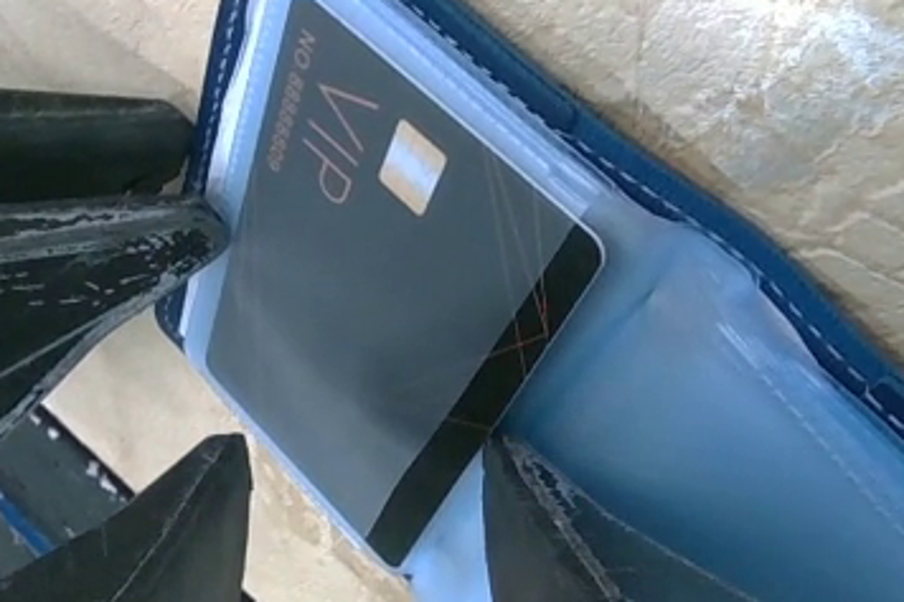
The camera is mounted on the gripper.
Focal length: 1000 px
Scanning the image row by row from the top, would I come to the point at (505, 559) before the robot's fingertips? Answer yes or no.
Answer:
No.
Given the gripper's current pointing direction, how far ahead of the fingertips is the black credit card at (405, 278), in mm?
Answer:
14 millimetres in the pointing direction.
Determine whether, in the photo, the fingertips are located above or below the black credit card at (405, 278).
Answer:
In the photo, the fingertips are below the black credit card at (405, 278).
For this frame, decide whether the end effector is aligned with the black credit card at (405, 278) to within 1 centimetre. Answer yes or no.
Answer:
no
